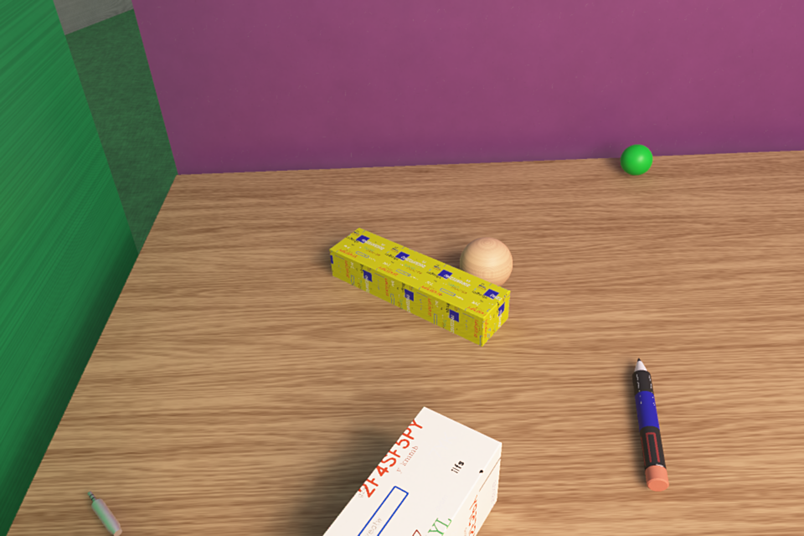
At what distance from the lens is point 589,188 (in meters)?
0.872

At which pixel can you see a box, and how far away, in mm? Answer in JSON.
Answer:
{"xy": [421, 286], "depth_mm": 670}

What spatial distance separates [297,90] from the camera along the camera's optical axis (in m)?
0.903

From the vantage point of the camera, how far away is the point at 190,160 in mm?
963

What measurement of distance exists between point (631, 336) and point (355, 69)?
48.5cm

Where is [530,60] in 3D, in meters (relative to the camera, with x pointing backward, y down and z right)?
(-0.884, -0.268, 0.166)

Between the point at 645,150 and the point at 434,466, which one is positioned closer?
the point at 434,466

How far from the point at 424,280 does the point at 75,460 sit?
0.345 metres

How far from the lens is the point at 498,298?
0.651 meters

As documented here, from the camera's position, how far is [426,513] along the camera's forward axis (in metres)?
0.437

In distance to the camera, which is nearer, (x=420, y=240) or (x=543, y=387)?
(x=543, y=387)

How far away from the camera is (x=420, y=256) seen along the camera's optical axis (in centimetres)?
70.7

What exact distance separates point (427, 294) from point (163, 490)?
0.288 metres

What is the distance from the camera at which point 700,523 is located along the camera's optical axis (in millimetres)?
502

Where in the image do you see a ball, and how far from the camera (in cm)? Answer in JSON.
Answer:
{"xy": [636, 159], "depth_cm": 86.5}

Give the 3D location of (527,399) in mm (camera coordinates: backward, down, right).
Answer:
(-600, 116, 110)

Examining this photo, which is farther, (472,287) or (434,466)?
(472,287)

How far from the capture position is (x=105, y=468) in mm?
558

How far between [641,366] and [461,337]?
16.6 cm
